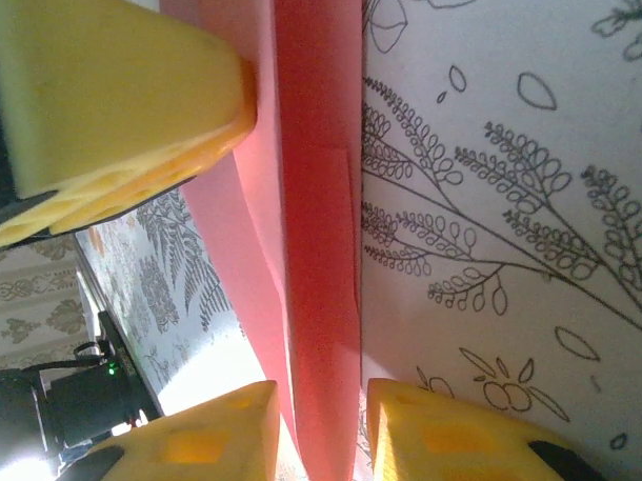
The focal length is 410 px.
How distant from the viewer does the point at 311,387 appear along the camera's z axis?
3.63 inches

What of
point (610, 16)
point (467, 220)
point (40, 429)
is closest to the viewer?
point (610, 16)

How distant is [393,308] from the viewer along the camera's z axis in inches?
3.54

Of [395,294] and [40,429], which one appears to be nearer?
[395,294]

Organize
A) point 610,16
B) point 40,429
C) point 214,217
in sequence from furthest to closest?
point 40,429
point 214,217
point 610,16

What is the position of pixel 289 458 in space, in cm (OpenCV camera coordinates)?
(-1.1, 8.0, 14.9)

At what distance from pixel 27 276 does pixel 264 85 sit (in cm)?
68.2

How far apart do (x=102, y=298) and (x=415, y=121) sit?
1.619ft

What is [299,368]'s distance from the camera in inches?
3.52

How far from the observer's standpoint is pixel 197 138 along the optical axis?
7.5 centimetres

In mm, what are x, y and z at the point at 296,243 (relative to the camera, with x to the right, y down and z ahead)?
(-5, 1, 84)

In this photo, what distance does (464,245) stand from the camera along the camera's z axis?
72 mm

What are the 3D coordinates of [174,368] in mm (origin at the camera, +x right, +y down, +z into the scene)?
(-95, 83, 264)

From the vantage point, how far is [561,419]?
65 millimetres

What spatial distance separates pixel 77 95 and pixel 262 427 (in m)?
0.061

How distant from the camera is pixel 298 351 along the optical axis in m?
0.089

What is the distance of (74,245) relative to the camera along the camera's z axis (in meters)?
0.607

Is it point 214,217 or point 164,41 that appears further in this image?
point 214,217

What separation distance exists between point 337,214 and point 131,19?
0.051 meters

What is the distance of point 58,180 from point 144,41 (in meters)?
0.026

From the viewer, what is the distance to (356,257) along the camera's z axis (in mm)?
93

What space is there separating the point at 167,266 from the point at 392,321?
0.167m
